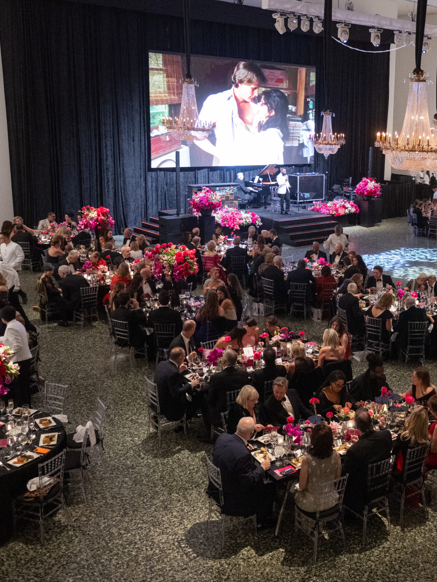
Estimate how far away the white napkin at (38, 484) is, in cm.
587.5
